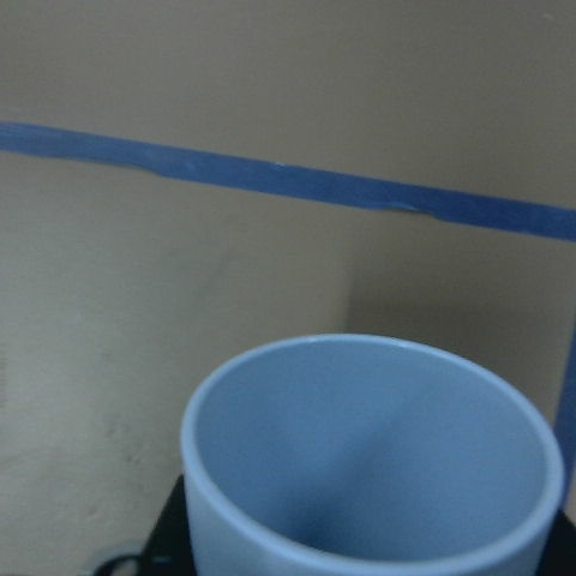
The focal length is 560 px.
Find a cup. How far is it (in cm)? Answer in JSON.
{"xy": [347, 455], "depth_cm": 15.9}
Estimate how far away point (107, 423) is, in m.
0.19
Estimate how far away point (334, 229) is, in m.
0.18
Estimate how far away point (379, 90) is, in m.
0.17
